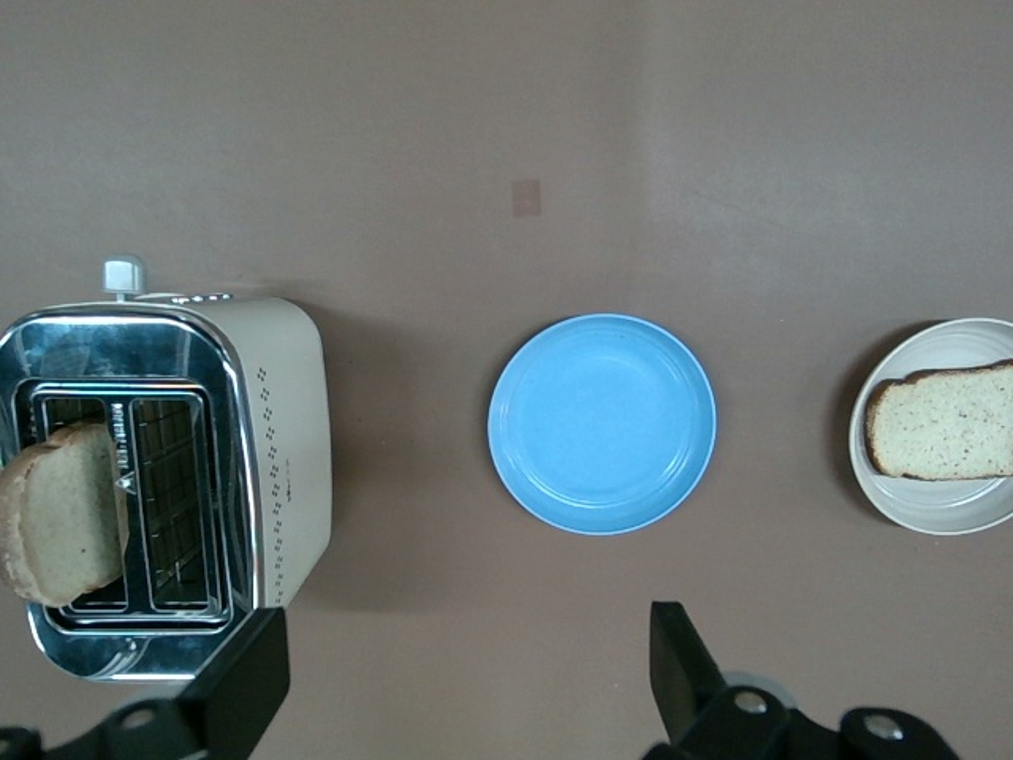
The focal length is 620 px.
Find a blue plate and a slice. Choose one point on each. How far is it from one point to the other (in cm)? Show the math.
Blue plate: at (603, 415), depth ≈ 54.9 cm
Slice: at (937, 423), depth ≈ 54.1 cm
Offset across the image ≈ 29.7 cm
Depth offset = 54.9 - 54.1 = 0.8 cm
Distance = √(offset across the image² + depth offset²) = √(29.7² + 0.8²) = 29.7 cm
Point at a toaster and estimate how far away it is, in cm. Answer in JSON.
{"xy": [206, 387], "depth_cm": 36.2}
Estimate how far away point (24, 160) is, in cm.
50.9
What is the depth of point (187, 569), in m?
0.41
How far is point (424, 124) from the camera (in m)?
0.51
